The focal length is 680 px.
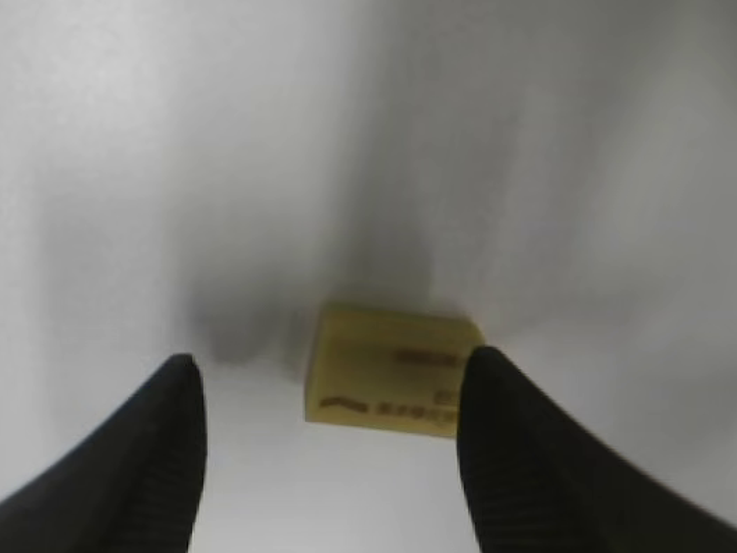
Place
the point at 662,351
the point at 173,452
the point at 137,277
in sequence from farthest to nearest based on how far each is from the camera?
1. the point at 662,351
2. the point at 137,277
3. the point at 173,452

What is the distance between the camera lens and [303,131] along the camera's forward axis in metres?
0.111

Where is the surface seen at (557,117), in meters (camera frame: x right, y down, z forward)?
(0.032, -0.027, 0.115)

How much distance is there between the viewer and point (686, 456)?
0.502 ft

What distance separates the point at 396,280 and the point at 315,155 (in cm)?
2.8

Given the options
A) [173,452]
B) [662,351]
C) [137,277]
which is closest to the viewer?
[173,452]

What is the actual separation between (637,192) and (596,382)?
0.133ft

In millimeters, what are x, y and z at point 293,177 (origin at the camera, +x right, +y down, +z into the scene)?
(-13, -17, 114)

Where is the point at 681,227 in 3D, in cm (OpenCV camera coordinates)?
(5.7, -0.9, 12.7)

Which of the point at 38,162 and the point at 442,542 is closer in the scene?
the point at 38,162

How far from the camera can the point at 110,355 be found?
0.411ft

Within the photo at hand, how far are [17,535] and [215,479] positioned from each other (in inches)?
2.94

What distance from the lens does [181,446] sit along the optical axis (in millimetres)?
103

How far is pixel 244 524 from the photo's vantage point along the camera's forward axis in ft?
0.483

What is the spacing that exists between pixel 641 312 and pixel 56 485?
0.349ft

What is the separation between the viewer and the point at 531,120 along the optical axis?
0.115 metres

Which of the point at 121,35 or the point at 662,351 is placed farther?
the point at 662,351

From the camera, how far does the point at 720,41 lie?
11.3cm

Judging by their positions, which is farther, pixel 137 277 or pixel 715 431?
pixel 715 431

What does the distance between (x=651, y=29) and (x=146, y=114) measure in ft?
0.266

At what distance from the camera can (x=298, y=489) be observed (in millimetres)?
145

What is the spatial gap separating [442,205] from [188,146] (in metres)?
0.044

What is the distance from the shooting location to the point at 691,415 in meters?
0.148
